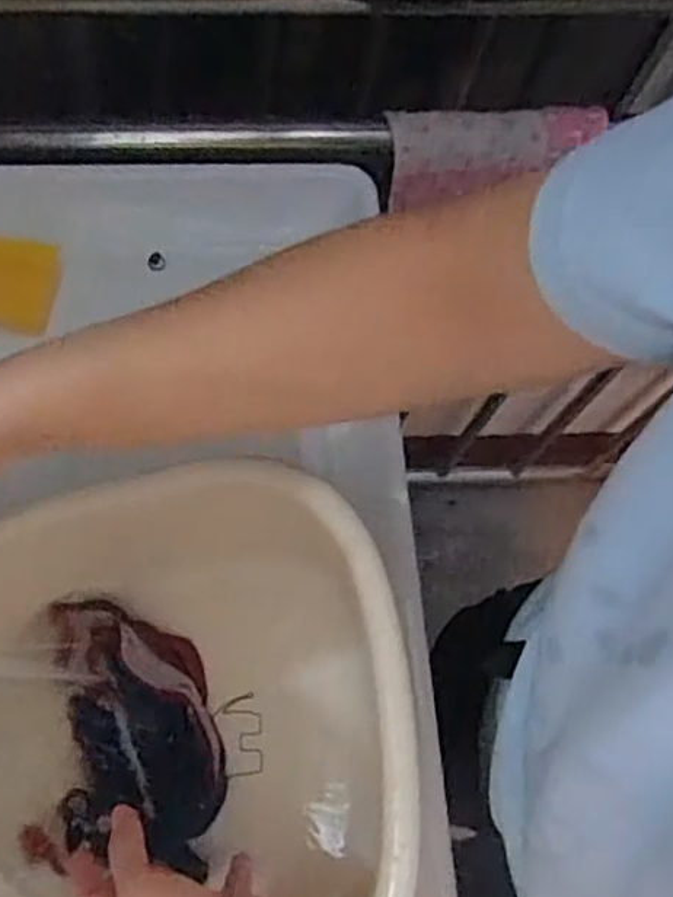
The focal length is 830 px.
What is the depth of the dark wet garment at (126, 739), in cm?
57.8
